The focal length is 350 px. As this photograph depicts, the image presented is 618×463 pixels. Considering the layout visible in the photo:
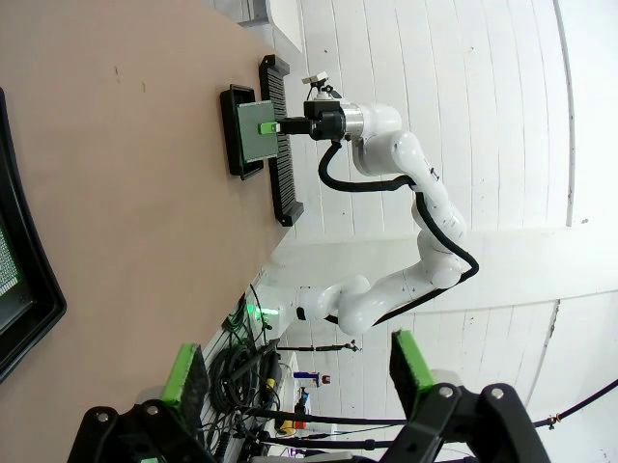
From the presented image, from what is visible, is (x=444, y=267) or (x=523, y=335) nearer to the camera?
(x=444, y=267)

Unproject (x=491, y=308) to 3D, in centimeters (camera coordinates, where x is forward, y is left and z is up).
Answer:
(212.7, -126.2, -49.6)

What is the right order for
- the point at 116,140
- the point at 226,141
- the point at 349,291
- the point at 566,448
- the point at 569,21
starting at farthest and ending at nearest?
the point at 566,448 → the point at 569,21 → the point at 349,291 → the point at 226,141 → the point at 116,140

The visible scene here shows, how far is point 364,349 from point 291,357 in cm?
122.6

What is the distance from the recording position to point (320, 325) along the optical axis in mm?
2446

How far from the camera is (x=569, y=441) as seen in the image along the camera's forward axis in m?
2.15

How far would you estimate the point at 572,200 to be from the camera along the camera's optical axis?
1.82 metres

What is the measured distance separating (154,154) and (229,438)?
0.79 meters

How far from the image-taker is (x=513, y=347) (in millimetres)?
2185

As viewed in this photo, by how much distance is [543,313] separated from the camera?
205.6cm

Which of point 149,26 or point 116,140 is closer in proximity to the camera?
point 116,140

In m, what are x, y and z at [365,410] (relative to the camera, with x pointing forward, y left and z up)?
(2.626, -0.481, -1.452)

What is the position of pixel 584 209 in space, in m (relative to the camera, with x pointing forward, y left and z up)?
(1.802, -1.850, 0.173)

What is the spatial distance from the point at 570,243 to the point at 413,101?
1380 mm

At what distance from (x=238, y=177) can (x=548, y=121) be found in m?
2.04

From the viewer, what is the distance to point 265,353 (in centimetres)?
114.5

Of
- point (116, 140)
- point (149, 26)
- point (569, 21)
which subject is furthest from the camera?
point (569, 21)

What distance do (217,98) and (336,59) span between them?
1.60 metres

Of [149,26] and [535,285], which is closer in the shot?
[149,26]

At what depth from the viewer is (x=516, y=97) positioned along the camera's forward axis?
1757 mm

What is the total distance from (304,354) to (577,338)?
7.211 feet

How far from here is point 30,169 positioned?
0.23m

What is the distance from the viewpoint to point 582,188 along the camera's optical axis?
5.818ft
